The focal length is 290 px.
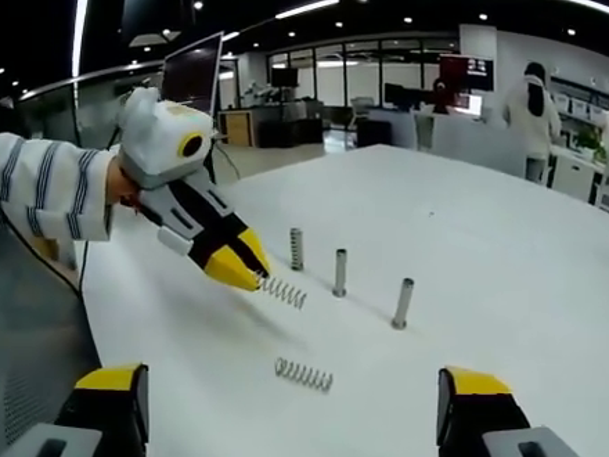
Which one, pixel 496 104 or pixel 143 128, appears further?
pixel 496 104

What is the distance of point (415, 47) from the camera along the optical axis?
15.899 feet

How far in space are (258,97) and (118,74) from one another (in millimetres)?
3194

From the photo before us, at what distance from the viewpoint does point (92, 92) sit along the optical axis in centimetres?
441.0

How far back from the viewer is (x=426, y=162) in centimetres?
96.1

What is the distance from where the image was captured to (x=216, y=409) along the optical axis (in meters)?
0.204

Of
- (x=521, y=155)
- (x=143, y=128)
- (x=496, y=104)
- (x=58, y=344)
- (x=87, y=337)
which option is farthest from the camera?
(x=496, y=104)

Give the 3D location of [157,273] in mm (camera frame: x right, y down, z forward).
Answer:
(-215, 64, 386)

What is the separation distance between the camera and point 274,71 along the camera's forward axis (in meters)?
4.471

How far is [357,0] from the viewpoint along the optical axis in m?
3.727

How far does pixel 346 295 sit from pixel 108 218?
28.8 centimetres

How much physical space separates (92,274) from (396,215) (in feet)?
1.828

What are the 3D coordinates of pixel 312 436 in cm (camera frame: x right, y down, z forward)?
(0.8, 15.9, 18.3)

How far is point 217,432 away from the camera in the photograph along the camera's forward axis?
183mm

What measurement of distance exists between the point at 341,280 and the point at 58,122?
6514 millimetres

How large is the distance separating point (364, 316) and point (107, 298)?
0.341 m

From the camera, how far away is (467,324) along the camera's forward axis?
0.921 ft

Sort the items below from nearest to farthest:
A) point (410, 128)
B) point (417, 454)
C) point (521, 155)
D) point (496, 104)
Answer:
point (417, 454) → point (521, 155) → point (496, 104) → point (410, 128)

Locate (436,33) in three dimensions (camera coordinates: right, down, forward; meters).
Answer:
(2.730, -3.968, 4.542)

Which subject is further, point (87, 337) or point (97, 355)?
point (87, 337)

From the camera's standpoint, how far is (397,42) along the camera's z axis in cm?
493.6

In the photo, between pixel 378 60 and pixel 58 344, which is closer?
pixel 58 344

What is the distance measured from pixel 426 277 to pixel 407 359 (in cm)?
14.6
